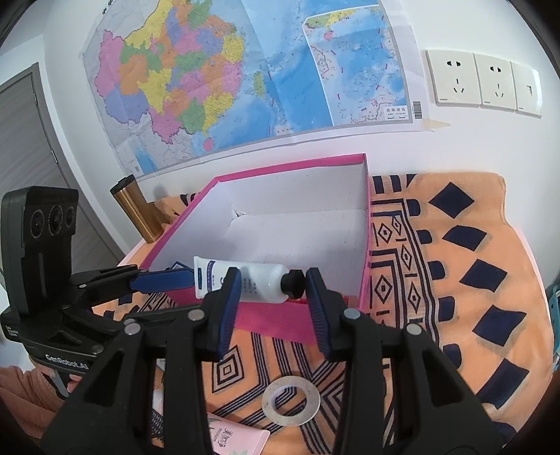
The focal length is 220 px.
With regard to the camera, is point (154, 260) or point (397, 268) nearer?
point (397, 268)

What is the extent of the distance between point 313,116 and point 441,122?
0.699ft

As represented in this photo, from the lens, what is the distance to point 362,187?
1.051ft

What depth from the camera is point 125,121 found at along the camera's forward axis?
0.515 meters

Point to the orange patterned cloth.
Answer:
[455,280]

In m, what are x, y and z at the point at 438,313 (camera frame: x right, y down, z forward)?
(0.187, 0.105, 0.169)

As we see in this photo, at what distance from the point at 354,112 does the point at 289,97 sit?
0.358ft

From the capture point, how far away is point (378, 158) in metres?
0.316

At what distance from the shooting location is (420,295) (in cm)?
20.1

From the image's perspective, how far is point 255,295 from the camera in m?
0.124

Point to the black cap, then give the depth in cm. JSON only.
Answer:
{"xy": [293, 282], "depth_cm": 11.6}

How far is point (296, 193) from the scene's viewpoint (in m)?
0.379

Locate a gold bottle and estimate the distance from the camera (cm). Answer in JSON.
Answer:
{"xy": [138, 209], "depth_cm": 50.7}

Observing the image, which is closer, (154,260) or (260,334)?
(260,334)

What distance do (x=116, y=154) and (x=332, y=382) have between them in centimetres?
92.3

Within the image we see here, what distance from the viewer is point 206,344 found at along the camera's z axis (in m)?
0.065

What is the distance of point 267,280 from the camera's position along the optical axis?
0.120m

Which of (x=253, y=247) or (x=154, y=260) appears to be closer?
(x=154, y=260)

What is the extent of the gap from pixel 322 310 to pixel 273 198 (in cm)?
33.5

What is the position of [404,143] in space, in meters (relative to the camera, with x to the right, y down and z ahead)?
(0.211, -0.121, 0.279)
